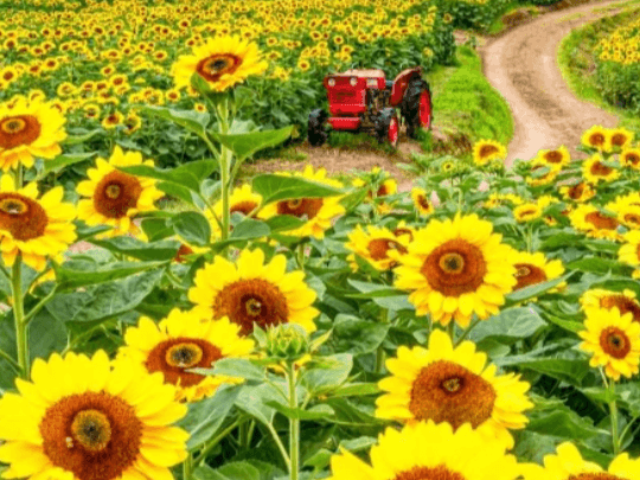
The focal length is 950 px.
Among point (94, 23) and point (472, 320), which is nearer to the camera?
point (472, 320)

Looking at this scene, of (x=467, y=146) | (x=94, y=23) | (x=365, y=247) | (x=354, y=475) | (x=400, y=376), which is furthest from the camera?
(x=94, y=23)

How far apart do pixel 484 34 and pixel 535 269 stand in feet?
71.1

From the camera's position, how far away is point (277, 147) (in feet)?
39.0

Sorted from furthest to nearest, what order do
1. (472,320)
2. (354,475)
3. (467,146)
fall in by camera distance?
1. (467,146)
2. (472,320)
3. (354,475)

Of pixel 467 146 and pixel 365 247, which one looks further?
pixel 467 146

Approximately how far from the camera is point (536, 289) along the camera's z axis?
1.99 metres

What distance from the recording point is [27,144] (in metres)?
2.40

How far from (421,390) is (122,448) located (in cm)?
44

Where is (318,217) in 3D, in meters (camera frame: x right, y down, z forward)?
(0.00, -0.06, 2.61)

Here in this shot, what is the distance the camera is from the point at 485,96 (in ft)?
52.8

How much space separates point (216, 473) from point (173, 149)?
970 cm

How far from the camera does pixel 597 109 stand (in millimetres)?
17008

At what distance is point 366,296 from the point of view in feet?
7.19

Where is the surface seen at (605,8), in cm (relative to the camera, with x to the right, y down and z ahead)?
(854, -694, 2751)

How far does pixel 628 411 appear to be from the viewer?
2041mm

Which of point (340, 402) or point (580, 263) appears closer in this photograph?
point (340, 402)

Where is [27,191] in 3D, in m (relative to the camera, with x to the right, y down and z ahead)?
(-0.56, -0.10, 1.89)

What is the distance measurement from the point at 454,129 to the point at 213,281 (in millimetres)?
12187

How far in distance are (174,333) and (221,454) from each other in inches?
16.7

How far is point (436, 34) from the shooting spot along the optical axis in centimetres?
1904

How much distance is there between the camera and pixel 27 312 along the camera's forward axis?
1942mm

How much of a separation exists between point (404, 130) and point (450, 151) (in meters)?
0.72
